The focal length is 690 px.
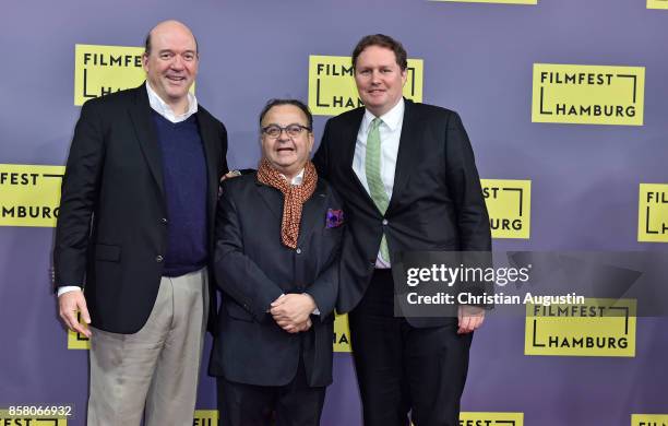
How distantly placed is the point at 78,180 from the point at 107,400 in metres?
0.69

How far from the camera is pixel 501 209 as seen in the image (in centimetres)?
289

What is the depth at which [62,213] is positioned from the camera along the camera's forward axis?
2.02 metres

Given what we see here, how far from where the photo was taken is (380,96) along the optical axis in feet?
7.02

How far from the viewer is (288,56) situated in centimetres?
280

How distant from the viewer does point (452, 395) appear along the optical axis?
84.8 inches

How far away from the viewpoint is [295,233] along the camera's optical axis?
202cm

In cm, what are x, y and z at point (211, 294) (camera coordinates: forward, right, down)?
(225, -40, 27)

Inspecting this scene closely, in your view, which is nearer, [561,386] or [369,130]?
[369,130]

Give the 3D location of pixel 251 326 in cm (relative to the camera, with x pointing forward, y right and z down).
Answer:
(203, -24, 33)

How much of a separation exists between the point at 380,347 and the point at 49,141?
1579 millimetres

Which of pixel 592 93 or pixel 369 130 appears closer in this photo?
pixel 369 130

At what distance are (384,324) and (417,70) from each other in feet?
3.84

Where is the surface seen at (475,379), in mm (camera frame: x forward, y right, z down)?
(2953, 608, 716)

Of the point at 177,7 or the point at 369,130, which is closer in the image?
the point at 369,130

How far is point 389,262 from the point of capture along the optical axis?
2.14 meters

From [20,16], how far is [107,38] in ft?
1.13

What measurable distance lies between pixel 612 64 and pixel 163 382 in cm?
219

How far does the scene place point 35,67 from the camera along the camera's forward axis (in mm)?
2725

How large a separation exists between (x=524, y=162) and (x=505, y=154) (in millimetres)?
85

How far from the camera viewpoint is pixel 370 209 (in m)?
2.14
